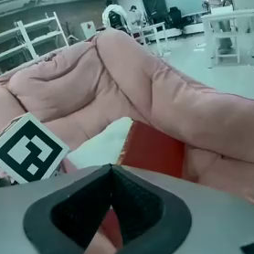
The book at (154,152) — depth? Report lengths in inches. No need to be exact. 14 inches
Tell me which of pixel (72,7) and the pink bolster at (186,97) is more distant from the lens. Pixel (72,7)
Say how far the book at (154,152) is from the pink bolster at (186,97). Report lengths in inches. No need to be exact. 7 inches
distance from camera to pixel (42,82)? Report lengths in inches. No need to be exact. 15 inches
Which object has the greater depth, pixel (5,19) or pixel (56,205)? Pixel (5,19)
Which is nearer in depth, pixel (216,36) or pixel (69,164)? Pixel (69,164)
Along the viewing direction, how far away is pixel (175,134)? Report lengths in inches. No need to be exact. 17 inches
